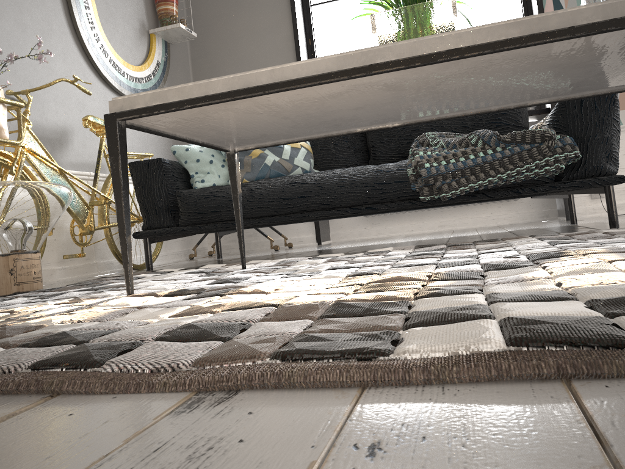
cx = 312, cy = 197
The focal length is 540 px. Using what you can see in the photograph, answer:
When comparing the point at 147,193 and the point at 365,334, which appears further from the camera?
the point at 147,193

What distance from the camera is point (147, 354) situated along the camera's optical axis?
59cm

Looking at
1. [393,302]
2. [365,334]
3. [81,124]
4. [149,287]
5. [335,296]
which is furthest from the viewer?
[81,124]

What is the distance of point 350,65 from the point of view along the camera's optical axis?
1160mm

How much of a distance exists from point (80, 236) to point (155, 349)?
2.41m

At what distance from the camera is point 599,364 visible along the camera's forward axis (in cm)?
41

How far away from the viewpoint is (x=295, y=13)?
14.0ft

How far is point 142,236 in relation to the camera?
272cm

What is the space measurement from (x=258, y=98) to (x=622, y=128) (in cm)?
325

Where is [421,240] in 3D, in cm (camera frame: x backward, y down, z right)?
(-301, 24, 61)

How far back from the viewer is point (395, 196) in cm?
236

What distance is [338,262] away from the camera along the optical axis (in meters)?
1.75

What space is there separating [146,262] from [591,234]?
2019 millimetres

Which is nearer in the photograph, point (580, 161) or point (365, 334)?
point (365, 334)

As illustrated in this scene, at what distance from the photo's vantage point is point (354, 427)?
37 cm

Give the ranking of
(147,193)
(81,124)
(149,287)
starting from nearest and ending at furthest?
1. (149,287)
2. (147,193)
3. (81,124)

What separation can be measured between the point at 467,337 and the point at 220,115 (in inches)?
41.7

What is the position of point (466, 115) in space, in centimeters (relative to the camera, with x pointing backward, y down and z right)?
(-177, -27, 50)

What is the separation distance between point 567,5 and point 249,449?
4161 millimetres

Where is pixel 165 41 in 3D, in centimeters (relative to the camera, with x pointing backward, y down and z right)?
(-414, -120, -113)

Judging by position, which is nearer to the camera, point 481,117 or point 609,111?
point 609,111

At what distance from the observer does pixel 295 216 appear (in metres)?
2.50

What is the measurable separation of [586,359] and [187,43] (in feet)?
15.0
